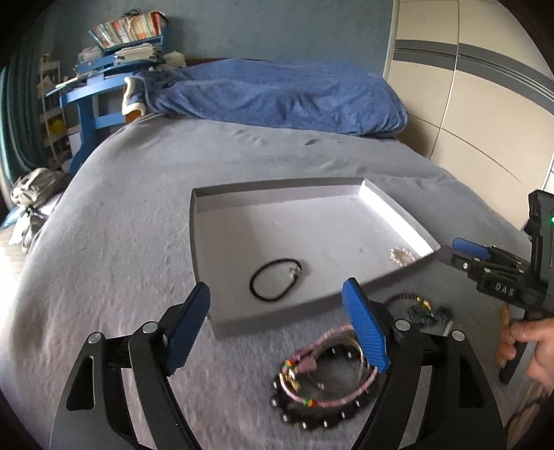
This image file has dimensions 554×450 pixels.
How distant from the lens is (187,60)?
3.642 ft

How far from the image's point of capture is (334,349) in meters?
0.149

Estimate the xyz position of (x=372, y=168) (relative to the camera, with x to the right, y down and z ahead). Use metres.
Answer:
(0.265, -0.169, 0.532)

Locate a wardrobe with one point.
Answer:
(485, 104)

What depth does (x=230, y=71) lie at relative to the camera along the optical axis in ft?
2.877

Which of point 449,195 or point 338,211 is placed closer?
point 338,211

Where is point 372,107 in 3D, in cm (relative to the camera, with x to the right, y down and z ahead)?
(45.5, -57.8, 82.2)

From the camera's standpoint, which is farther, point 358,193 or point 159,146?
point 159,146

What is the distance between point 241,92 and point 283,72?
307mm

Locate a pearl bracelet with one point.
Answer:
(402,255)

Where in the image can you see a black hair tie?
[275,280]

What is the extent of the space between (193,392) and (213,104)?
3.085ft

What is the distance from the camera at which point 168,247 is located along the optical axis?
22.4cm

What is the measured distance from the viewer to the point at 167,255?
0.214 m

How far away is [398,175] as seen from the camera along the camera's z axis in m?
0.522

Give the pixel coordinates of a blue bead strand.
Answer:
(429, 313)

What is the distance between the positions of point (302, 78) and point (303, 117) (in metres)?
0.281

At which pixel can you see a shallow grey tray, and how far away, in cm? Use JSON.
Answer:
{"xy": [204, 242], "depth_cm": 23.5}

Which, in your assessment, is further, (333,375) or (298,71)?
(298,71)

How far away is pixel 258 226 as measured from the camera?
271 millimetres

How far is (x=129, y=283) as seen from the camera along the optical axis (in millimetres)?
176

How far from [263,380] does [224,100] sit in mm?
951

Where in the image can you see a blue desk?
[87, 101]
